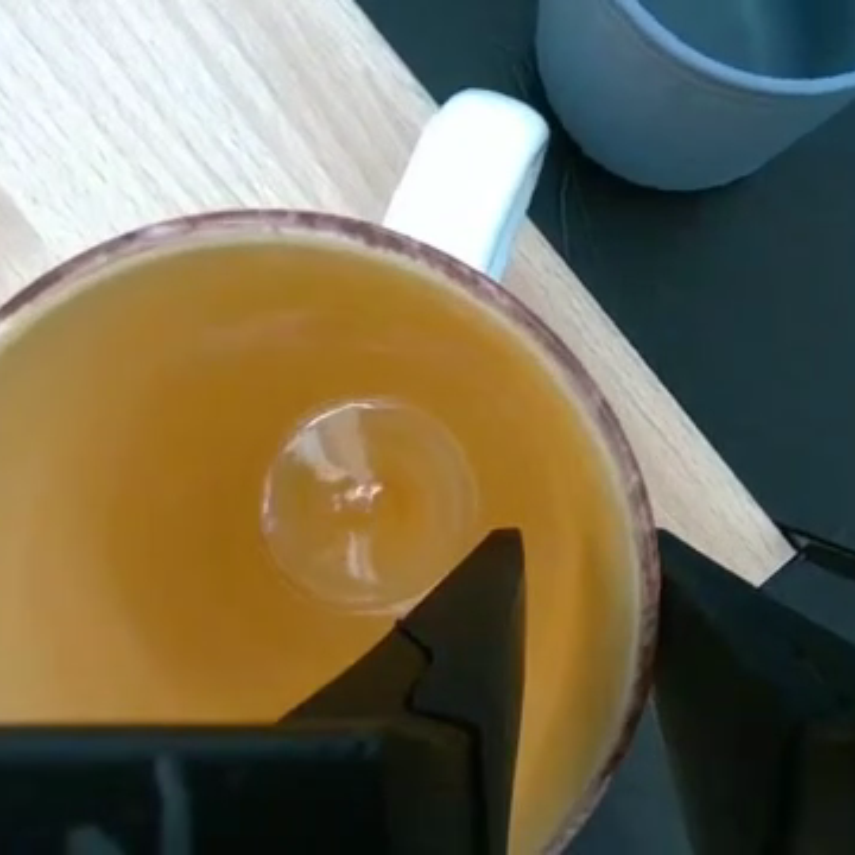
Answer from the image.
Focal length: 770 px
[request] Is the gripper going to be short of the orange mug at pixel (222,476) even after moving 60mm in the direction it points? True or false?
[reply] False.
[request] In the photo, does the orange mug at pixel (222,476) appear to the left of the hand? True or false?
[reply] True.
